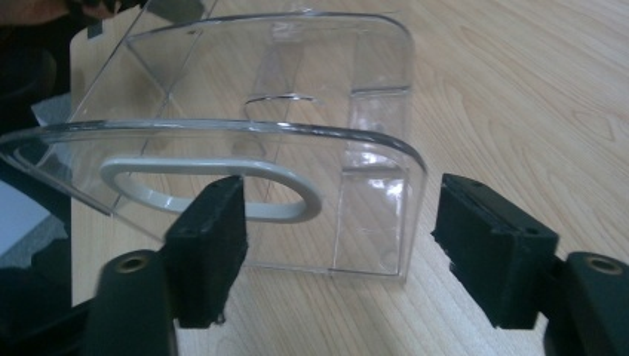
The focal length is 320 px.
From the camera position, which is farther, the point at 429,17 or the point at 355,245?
the point at 429,17

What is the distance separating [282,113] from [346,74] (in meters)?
0.07

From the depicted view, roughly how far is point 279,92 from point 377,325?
0.21 m

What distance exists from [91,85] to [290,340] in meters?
0.36

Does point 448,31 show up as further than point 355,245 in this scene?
Yes

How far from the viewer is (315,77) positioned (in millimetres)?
302

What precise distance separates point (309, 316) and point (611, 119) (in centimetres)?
24.4

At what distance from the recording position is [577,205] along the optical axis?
19.6cm

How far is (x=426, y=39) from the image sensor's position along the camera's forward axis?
0.30 meters

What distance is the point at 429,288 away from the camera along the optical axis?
189 millimetres

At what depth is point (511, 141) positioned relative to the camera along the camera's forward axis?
22.7 cm

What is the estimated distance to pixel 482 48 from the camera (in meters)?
0.28

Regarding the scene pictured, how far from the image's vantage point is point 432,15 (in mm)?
315

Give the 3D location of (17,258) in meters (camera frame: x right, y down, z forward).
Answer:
(-0.960, 0.263, 1.036)

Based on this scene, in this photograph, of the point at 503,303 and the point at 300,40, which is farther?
the point at 300,40

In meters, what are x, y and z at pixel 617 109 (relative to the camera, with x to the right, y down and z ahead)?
(0.213, -0.048, 0.224)

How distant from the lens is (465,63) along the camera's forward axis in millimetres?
274
